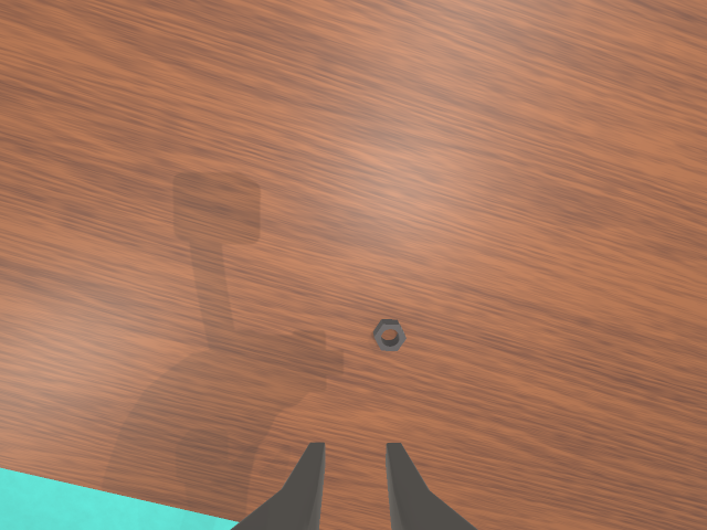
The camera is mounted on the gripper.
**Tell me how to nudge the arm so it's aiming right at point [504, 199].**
130 mm right / 94 mm up

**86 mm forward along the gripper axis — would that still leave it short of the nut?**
yes

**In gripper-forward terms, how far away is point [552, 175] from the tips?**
192 mm

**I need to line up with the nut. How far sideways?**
34 mm right

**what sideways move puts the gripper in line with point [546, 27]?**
151 mm right

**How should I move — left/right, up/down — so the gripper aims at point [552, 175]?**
170 mm right / 115 mm up

